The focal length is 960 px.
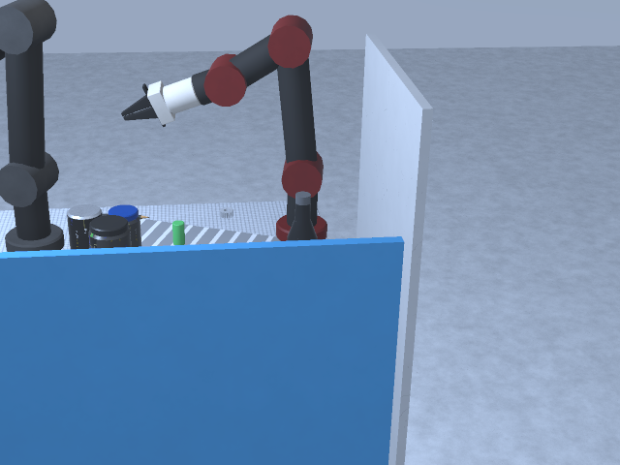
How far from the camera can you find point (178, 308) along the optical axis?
4.900 ft

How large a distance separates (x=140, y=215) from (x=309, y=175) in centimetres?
45.0

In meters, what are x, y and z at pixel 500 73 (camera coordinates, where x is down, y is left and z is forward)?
(-1.013, -1.210, 6.098)

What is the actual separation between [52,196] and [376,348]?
292.5 centimetres

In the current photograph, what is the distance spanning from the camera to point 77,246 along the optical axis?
207.1 cm

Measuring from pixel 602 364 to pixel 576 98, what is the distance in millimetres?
2908

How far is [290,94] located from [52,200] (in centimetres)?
237.5

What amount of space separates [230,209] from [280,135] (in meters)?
2.684

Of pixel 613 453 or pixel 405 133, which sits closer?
pixel 405 133

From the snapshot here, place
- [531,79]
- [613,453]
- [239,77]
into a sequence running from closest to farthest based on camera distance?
[239,77] → [613,453] → [531,79]

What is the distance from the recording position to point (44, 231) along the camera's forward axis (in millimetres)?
2110

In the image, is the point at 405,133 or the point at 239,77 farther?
the point at 239,77

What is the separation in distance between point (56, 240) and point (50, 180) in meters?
0.134

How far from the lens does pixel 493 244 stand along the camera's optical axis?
386.4 centimetres

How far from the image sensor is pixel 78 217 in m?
2.043

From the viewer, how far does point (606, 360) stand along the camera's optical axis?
3.110 metres

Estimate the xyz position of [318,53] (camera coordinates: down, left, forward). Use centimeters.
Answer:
(-119.7, -5.5, 642.2)

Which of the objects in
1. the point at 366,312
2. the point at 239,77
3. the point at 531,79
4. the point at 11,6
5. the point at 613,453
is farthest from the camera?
the point at 531,79

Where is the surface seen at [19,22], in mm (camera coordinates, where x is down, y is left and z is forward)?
(-409, 566, 1872)

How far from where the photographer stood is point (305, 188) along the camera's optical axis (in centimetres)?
212.8

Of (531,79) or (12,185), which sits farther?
(531,79)

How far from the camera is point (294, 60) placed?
6.575ft

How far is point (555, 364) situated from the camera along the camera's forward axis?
3083mm
